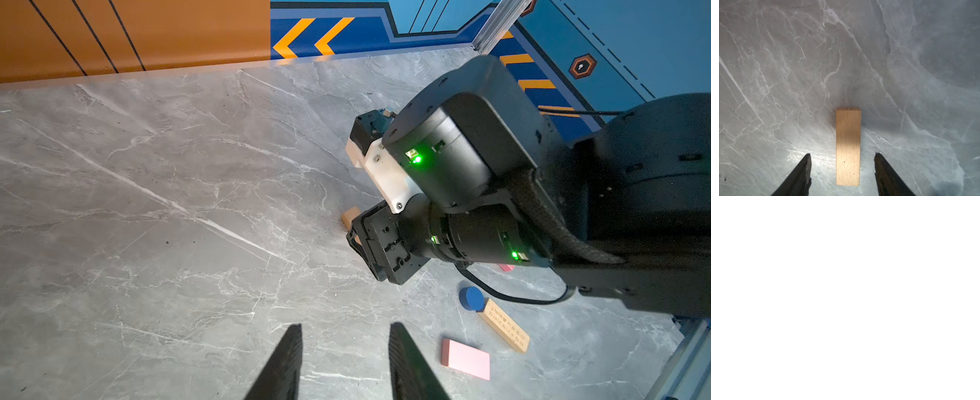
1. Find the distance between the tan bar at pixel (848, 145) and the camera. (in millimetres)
113 mm
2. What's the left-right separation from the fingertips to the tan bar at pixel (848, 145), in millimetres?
6 mm right
